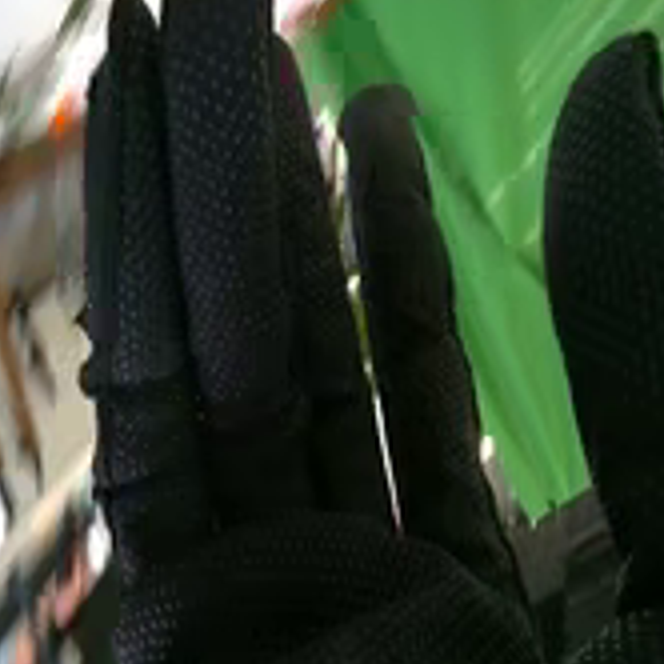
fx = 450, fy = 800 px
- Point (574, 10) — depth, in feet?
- 3.7 feet
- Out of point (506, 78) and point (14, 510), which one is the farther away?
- Point (506, 78)
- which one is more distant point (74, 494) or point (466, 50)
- Point (466, 50)
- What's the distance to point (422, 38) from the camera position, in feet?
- 4.3 feet
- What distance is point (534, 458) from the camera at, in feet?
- 4.7 feet
